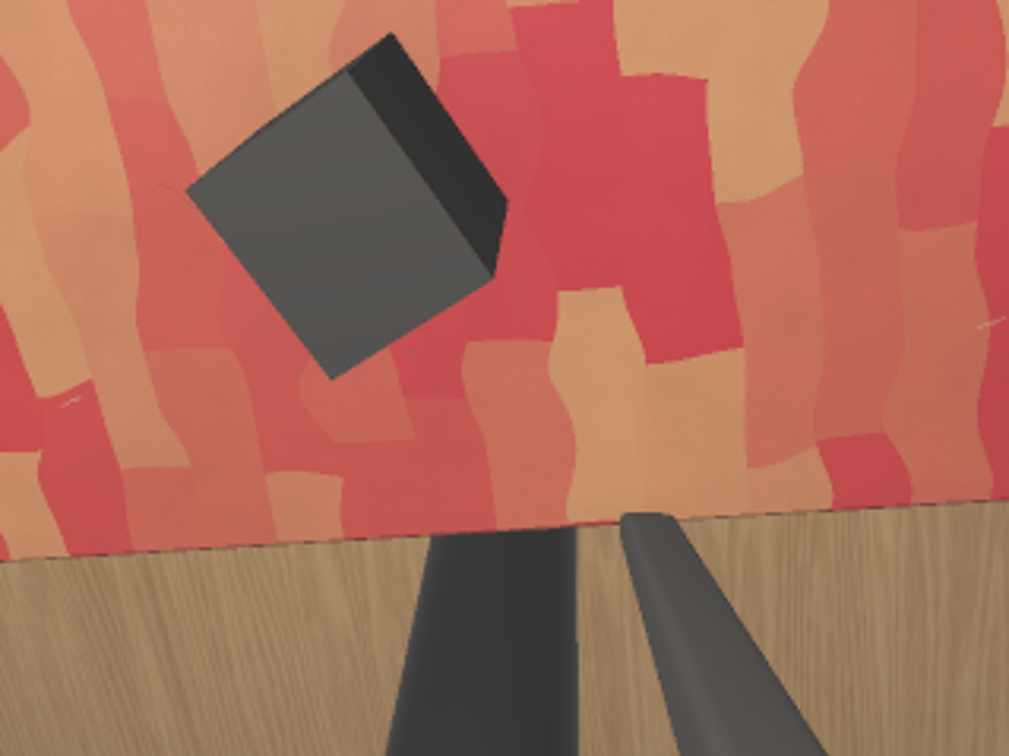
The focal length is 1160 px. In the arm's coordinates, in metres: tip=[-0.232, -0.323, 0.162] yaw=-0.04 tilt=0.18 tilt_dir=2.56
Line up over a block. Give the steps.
Block: pixel (359, 210)
Spot straight below the gripper: (412, 265)
Error right in the image ≈ -0.010 m
Error up in the image ≈ 0.012 m
Image right, in the arm's axes = (cos(yaw), sin(yaw)) = (cos(-0.04), sin(-0.04)) = (0.999, -0.040)
Image up, in the arm's axes = (-sin(yaw), cos(yaw)) = (0.040, 0.999)
Move = error right × image right + error up × image up = -0.010 × (0.999, -0.040) + 0.012 × (0.040, 0.999) = (-0.010, 0.012) m
New position = tip + move = (-0.232, -0.323) + (-0.010, 0.012) = (-0.242, -0.311) m
Length of the move = √((-0.010)² + 0.012²) = 0.016 m
Lined up to begin with (within 0.02 m)? 0.016 < 0.02, so yes
